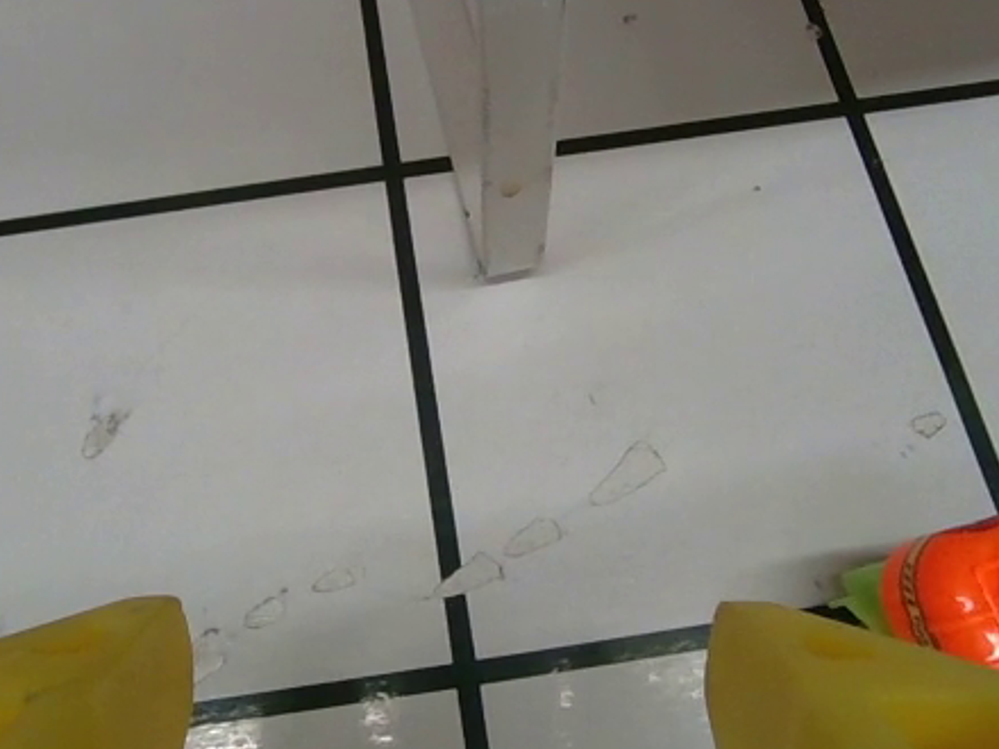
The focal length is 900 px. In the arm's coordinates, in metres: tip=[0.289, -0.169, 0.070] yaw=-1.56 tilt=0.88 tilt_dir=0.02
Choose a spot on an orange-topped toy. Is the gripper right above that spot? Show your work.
Orange-topped toy: at (995, 593)
Going straight down, the gripper lands at: (447, 670)
Offset right in the picture ~ 0.074 m
Offset up in the picture ~ 0.008 m
Picture right, in the arm's axes = (cos(yaw), sin(yaw)) = (cos(-1.56), sin(-1.56)) = (0.011, -1.000)
Picture up, in the arm's axes = (-sin(yaw), cos(yaw)) = (1.000, 0.011)
Move = offset right * picture right + offset up * picture up = 0.074 * (0.011, -1.000) + 0.008 * (1.000, 0.011) = (0.009, -0.074) m
Goal = tip + move = (0.289, -0.169) + (0.009, -0.074) = (0.298, -0.243) m
Distance to move = sqrt(0.009**2 + (-0.074)**2) = 0.075 m
Lined up (within 0.02 m)? 0.075 >= 0.02, so no
